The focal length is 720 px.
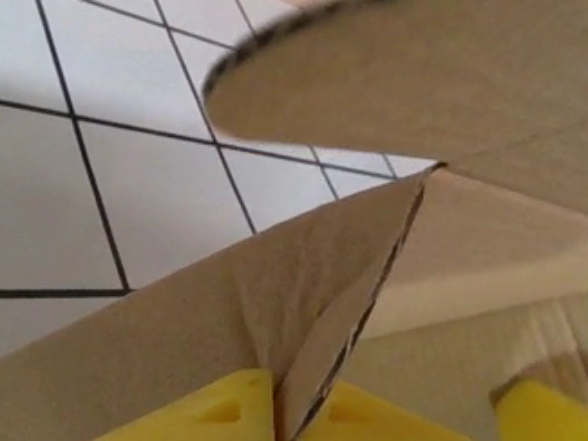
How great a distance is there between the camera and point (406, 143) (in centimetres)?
8.5

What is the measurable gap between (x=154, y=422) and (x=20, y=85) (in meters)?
0.297

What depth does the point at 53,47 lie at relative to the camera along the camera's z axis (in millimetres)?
371

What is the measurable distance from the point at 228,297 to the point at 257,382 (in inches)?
1.21

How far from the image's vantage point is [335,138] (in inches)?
3.18

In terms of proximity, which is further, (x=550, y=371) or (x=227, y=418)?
(x=550, y=371)

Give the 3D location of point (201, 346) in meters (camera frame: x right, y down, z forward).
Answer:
(-0.016, 0.021, 0.122)

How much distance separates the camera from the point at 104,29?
0.415 metres

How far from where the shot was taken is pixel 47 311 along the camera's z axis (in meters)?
0.278

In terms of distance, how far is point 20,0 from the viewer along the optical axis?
0.375 metres

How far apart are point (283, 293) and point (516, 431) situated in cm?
12.7

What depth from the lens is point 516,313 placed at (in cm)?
20.8

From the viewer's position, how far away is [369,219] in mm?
102

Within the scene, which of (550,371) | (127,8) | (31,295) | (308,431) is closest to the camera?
(308,431)

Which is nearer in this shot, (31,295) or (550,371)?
(550,371)

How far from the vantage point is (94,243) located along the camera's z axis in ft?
1.033

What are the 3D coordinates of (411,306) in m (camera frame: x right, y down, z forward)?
(0.031, 0.022, 0.192)

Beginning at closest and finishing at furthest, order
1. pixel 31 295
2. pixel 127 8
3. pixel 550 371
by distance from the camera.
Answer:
1. pixel 550 371
2. pixel 31 295
3. pixel 127 8

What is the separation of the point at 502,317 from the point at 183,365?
116 mm

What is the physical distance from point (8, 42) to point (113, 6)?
4.03 inches

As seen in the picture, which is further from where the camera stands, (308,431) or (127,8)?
(127,8)

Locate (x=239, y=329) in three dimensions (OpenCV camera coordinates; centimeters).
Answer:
(-0.9, 1.7, 11.7)

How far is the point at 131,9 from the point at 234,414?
16.16 inches
